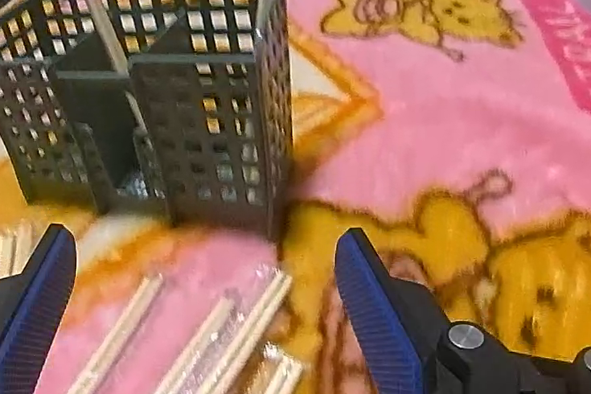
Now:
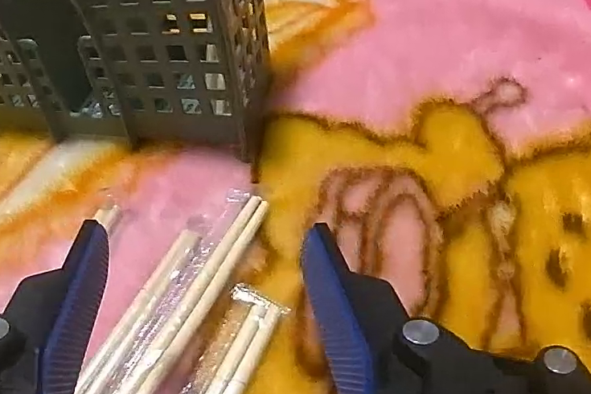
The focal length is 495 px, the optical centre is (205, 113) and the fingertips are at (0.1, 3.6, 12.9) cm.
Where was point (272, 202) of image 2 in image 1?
[295, 277]
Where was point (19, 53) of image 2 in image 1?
[75, 135]
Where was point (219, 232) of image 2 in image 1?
[251, 301]
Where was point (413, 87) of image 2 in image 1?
[415, 179]
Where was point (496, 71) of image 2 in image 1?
[488, 164]
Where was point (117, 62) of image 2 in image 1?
[167, 152]
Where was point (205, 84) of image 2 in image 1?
[242, 176]
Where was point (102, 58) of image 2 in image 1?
[153, 147]
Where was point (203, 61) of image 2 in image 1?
[242, 156]
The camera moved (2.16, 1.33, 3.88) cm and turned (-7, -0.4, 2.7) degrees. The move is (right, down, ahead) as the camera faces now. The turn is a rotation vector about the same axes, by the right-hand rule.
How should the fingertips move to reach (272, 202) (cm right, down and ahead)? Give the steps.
Same point in image 1: (295, 277)
Lens distortion: too large to triangulate
Estimated depth ≈ 20.6 cm
Right of the camera = (x − centre x) × depth / focal length = (272 − 205) × 20.6 / 495 = 2.8 cm
Down from the camera = (y − centre y) × depth / focal length = (202 − 113) × 20.6 / 495 = 3.7 cm
From the fingertips = (right, down, depth) − fingertips = (2.8, 3.7, 20.6) − (0.1, 3.6, 12.9) = (2.7, 0.1, 7.7) cm
Would the fingertips close on that exact spot? no
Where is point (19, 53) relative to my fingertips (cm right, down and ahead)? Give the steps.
Same point in image 1: (75, 135)
Lens distortion: too large to triangulate
Estimated depth ≈ 23.3 cm
Right of the camera ≈ -9.2 cm
Down from the camera ≈ -3.0 cm
From the fingertips = (right, down, depth) − fingertips = (-9.2, -3.0, 23.3) − (0.1, 3.6, 12.9) = (-9.3, -6.6, 10.4) cm
Would the fingertips close on that exact spot? no
